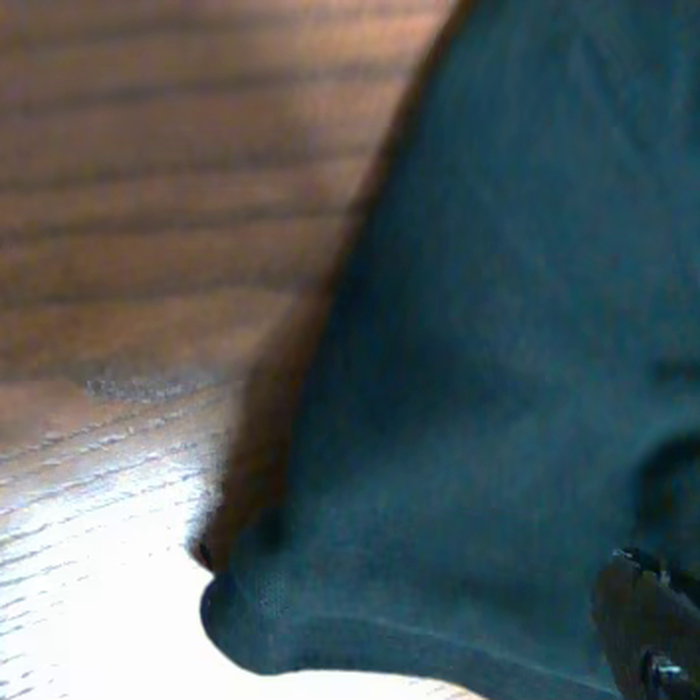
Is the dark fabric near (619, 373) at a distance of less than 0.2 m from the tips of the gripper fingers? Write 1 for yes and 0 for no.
1
